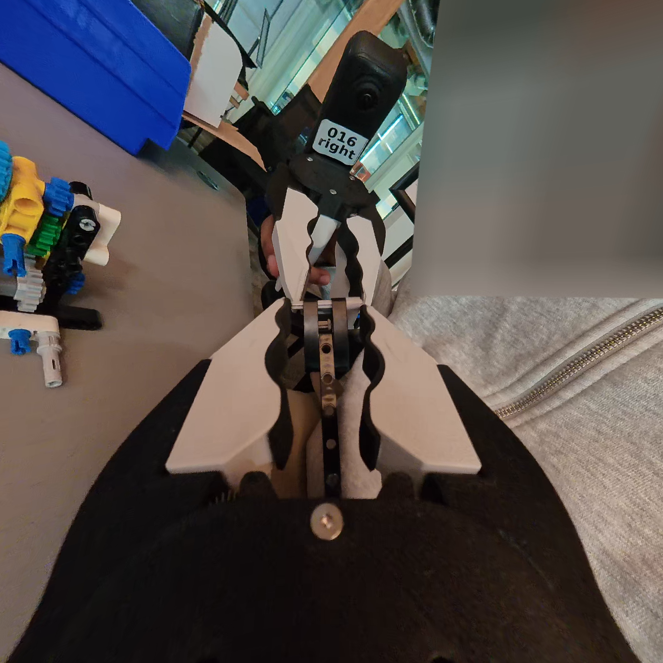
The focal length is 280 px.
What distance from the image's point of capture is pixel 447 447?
0.221ft

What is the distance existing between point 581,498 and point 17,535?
215mm

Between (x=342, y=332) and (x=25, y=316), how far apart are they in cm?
13.2

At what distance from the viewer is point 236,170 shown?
1.684 metres

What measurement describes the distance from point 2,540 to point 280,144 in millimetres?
2343

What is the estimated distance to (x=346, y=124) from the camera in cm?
21.1

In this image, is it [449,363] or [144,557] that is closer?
[144,557]

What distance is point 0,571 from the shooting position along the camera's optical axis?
0.077 m

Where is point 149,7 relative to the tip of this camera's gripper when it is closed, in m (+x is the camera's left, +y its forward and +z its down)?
(0.158, 0.089, -0.267)

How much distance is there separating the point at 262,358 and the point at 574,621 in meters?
0.086

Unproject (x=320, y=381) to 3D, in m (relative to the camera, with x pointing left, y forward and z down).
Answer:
(0.005, 0.133, 0.024)

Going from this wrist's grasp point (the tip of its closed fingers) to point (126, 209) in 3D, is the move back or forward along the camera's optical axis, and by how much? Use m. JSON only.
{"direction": "forward", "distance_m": 0.066}

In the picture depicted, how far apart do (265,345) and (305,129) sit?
2.425 metres

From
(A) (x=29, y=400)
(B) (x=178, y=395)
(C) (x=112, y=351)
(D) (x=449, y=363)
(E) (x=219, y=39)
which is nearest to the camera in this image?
(B) (x=178, y=395)

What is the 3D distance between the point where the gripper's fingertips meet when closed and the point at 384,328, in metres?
0.048

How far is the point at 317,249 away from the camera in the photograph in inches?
9.80

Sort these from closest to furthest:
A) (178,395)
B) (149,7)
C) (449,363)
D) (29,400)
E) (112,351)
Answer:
(178,395) < (29,400) < (112,351) < (449,363) < (149,7)

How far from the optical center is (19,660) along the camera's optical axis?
39 millimetres

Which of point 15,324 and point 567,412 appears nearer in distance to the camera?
point 15,324

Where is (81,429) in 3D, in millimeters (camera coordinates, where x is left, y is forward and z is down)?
(99, 110, 39)

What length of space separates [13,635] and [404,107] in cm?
593.1

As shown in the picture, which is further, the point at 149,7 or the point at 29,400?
the point at 149,7

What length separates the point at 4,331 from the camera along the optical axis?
0.108 metres

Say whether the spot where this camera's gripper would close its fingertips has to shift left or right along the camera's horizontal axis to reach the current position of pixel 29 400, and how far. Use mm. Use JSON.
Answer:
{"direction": "left", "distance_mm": 113}

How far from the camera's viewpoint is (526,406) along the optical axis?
0.167 m

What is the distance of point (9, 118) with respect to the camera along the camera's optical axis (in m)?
0.188

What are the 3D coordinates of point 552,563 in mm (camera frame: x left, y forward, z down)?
(-39, 49, 40)
